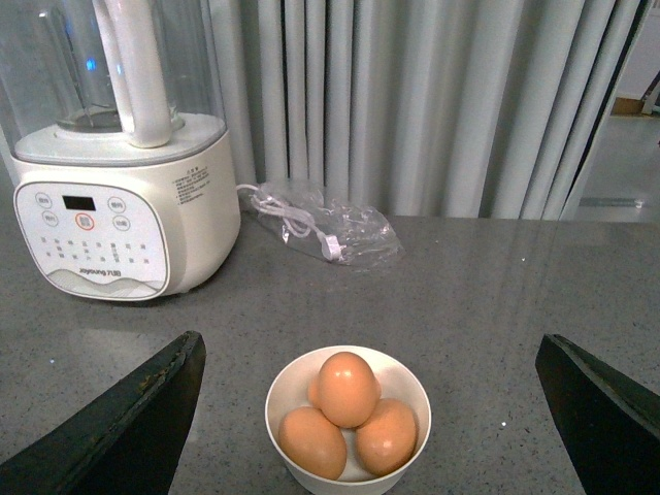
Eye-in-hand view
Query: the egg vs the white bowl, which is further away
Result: white bowl
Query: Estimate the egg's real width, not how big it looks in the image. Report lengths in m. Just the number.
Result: 0.05
